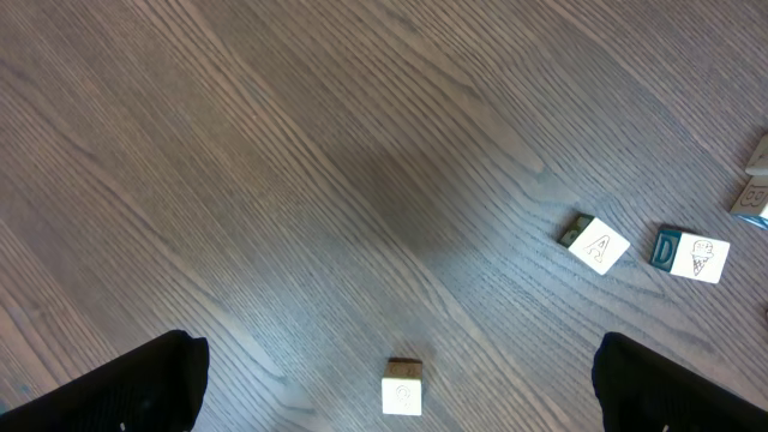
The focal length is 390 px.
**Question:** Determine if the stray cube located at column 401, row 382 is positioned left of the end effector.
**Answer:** no

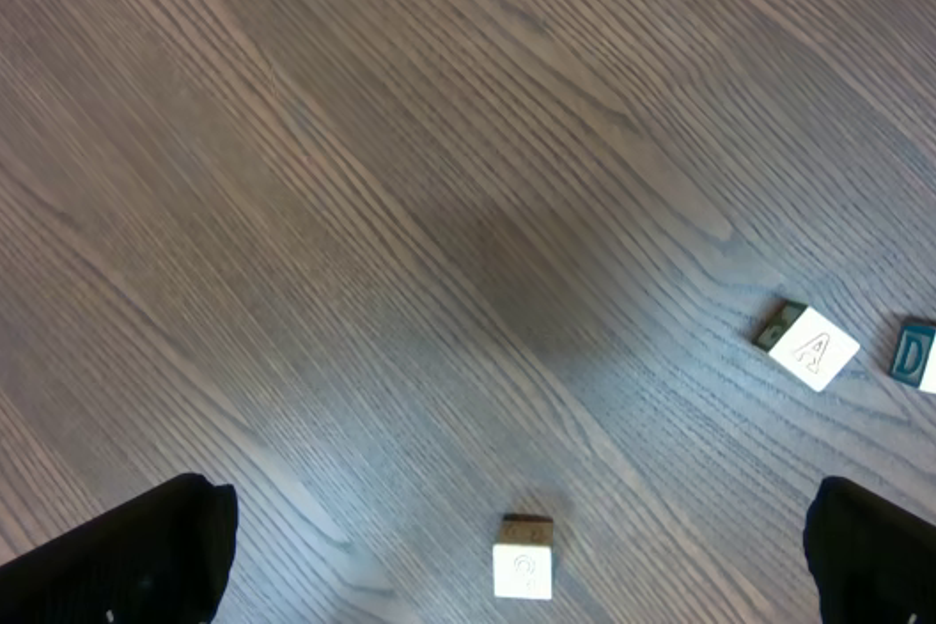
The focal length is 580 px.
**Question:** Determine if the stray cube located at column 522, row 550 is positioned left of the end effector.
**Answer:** no

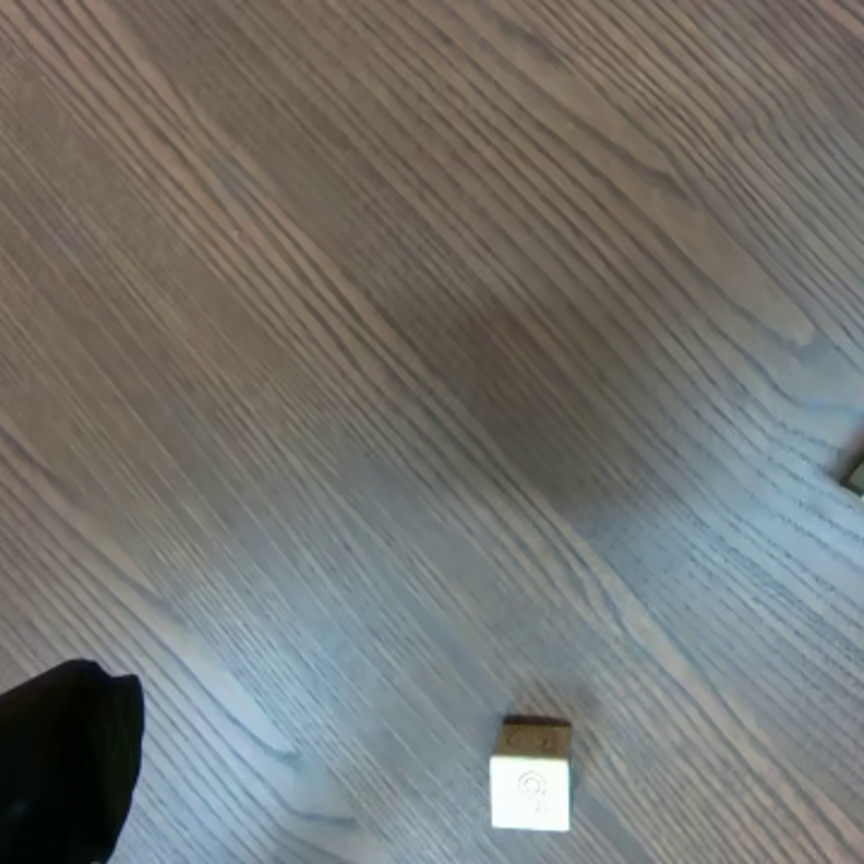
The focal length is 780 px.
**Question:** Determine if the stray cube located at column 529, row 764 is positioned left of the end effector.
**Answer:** no

